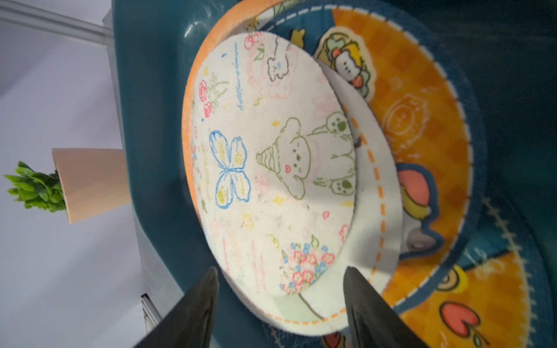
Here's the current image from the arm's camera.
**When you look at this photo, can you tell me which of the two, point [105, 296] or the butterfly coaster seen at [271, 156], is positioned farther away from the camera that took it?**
point [105, 296]

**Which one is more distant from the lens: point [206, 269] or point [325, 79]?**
point [206, 269]

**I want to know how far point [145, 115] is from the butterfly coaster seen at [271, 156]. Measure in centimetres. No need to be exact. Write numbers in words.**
nineteen centimetres

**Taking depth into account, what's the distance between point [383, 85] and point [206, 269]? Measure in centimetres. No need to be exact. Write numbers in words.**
twenty centimetres

